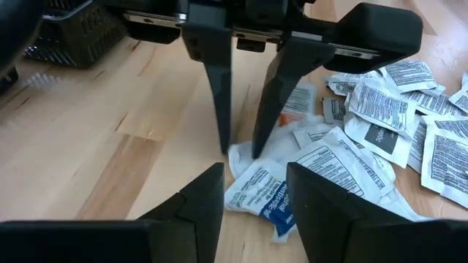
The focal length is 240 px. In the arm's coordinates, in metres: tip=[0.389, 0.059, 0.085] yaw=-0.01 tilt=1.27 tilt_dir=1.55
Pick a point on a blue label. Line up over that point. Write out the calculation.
Blue label: pixel (275, 212)
Where the gripper would land: (252, 216)
Offset right in the picture ≈ 0.012 m
Offset up in the picture ≈ 0.002 m
Picture right, in the arm's axes = (cos(yaw), sin(yaw)) = (cos(-0.01), sin(-0.01)) = (1.000, -0.010)
Picture up, in the arm's axes = (-sin(yaw), cos(yaw)) = (0.010, 1.000)
Move = offset right · picture right + offset up · picture up = 0.012 · (1.000, -0.010) + 0.002 · (0.010, 1.000) = (0.012, 0.002) m
New position = tip + move = (0.389, 0.059) + (0.012, 0.002) = (0.401, 0.061) m
Distance to move = √(0.012² + 0.002²) = 0.012 m
Lined up before the move (within 0.02 m)? 0.012 < 0.02, so yes
